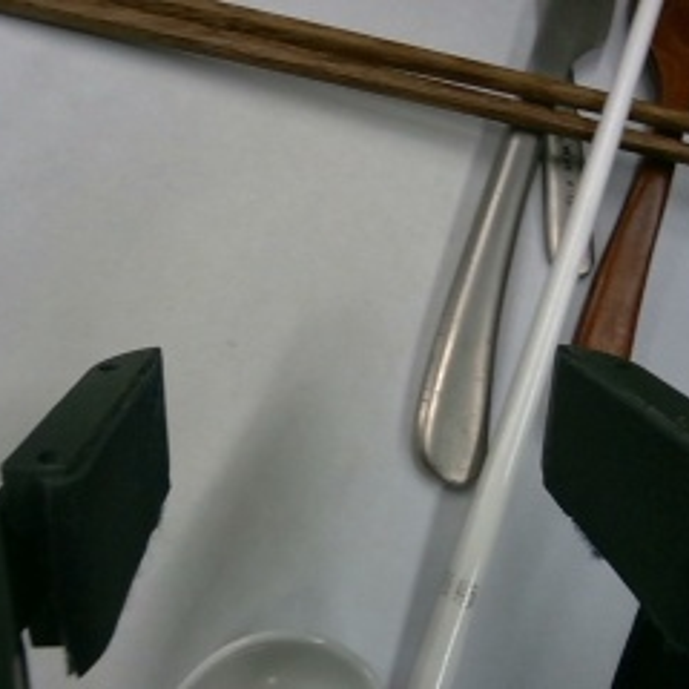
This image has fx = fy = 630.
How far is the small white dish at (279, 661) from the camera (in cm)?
12.1
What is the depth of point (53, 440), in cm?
6.9
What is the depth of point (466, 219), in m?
0.171
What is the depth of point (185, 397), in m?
0.150
